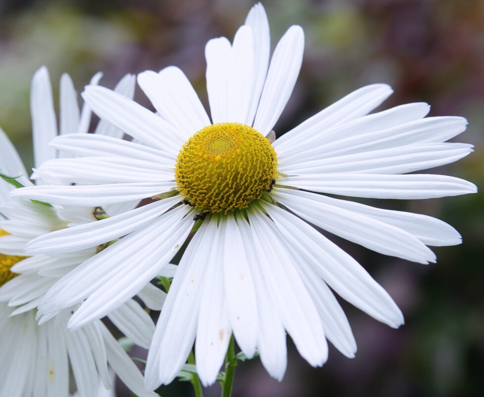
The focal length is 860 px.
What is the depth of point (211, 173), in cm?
14.5
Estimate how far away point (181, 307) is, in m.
0.126
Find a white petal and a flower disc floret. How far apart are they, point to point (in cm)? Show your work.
White petal: at (381, 184), depth ~ 13.4 cm
Flower disc floret: at (225, 167), depth ~ 14.6 cm
Gap in the image plane ~ 2.5 cm
Depth gap = 14.6 - 13.4 = 1.2 cm
Total distance = sqrt(gap in the image plane**2 + depth gap**2) = sqrt(2.5**2 + 1.2**2) = 2.8 cm
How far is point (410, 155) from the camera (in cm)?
13.5
